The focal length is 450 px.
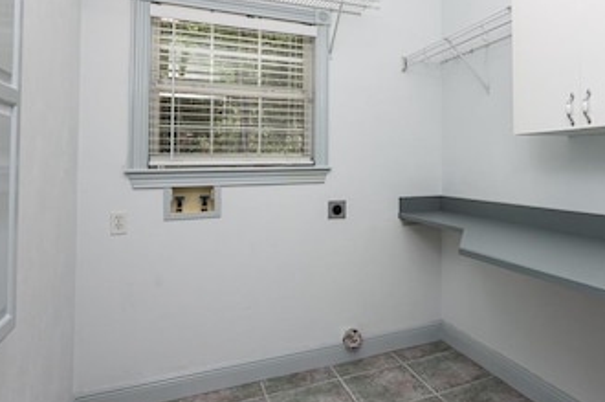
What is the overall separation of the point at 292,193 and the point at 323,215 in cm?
24

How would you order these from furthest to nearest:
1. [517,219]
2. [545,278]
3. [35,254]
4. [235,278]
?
1. [235,278]
2. [517,219]
3. [35,254]
4. [545,278]

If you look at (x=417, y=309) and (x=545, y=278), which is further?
(x=417, y=309)

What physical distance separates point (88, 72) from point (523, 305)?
8.26ft

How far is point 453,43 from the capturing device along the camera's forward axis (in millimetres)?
2495

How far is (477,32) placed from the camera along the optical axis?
2.37 meters

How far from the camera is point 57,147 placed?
207cm

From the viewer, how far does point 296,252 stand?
2821 mm

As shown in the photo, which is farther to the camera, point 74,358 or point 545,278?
point 74,358

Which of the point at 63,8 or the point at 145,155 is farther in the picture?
the point at 145,155

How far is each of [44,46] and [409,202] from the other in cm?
207

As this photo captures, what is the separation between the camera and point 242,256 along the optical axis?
2748mm

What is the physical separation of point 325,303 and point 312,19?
1.73m

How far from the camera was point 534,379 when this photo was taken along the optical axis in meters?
2.21

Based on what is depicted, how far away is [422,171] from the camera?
118 inches

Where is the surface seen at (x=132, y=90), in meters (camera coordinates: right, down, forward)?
(-0.81, -0.58, 2.52)

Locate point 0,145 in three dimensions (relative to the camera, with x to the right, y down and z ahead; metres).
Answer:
(-0.70, -0.15, 1.31)

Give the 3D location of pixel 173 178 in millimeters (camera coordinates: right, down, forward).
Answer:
(-628, -137, 2608)

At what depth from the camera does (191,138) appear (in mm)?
2657

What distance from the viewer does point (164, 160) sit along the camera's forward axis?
2628 millimetres

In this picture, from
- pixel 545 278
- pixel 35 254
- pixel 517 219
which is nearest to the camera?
pixel 545 278

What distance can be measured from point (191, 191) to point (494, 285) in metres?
1.78

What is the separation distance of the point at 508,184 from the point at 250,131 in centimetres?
152
